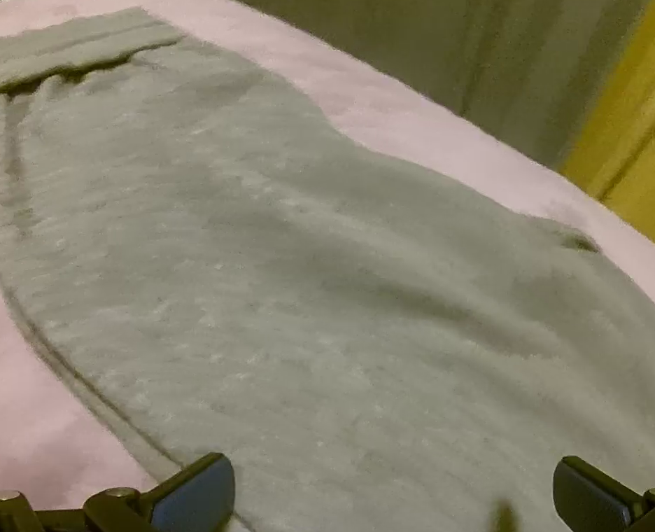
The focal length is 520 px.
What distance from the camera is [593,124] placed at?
1.006m

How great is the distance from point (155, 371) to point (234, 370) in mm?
30

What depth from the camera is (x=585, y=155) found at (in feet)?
3.432

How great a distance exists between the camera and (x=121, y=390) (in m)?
0.170

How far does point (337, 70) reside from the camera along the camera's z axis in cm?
43.7

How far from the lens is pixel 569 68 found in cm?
97.8

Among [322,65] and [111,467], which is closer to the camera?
[111,467]

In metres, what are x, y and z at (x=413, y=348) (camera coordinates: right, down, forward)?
(0.036, 0.035, 0.218)

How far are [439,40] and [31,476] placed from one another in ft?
3.846

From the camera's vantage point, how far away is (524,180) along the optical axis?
15.41 inches

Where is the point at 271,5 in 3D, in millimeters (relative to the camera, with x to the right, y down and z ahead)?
(-159, -691, 1255)

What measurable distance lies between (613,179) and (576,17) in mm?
373

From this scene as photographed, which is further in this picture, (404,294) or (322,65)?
(322,65)

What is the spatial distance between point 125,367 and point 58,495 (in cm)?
5.2

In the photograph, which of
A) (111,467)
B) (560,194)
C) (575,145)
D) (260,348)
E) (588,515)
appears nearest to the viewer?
(588,515)

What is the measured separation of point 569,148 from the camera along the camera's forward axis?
1059 millimetres

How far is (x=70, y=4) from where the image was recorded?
0.436 m

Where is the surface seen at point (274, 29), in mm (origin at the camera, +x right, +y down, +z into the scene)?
(-57, -238, 484)

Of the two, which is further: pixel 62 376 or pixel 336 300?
pixel 336 300

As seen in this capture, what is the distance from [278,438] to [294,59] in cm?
34.9

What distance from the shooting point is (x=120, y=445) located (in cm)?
16.1

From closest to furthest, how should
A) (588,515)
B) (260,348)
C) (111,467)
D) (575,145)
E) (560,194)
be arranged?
(588,515), (111,467), (260,348), (560,194), (575,145)
